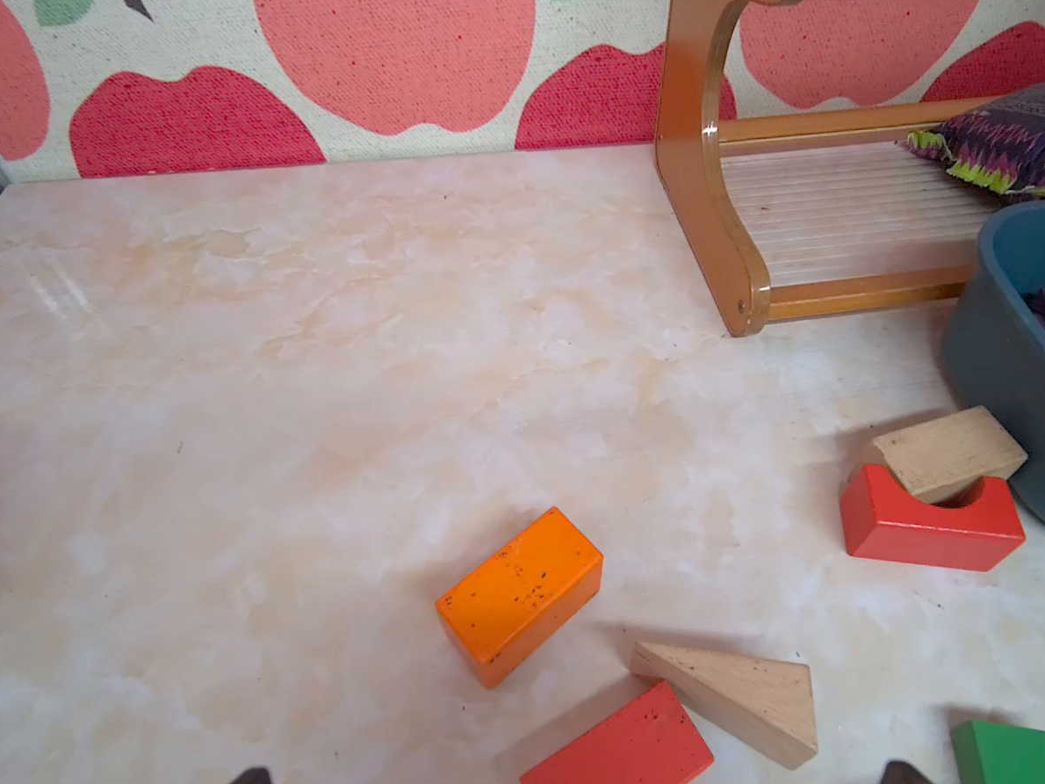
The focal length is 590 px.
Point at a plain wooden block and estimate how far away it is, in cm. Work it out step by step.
Position in the image: (939, 455)
Endpoints: (940, 418), (965, 489)
Apparent span = √((965 − 940)² + (489 − 418)²) = 75 px
True span ≈ 3.2 cm
Depth = focal length × true span / apparent span = 590 × 3.2 / 75 = 25.2 cm
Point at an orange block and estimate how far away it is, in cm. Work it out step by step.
Position in the image: (535, 584)
Endpoints: (459, 650), (583, 536)
Apparent span = √((583 − 459)² + (650 − 536)²) = 168 px
True span ≈ 6.0 cm
Depth = focal length × true span / apparent span = 590 × 6.0 / 168 = 21.1 cm
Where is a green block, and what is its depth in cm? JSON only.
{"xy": [1014, 773], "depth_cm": 19.5}
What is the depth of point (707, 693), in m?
0.202
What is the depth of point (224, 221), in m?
0.392
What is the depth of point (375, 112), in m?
0.450
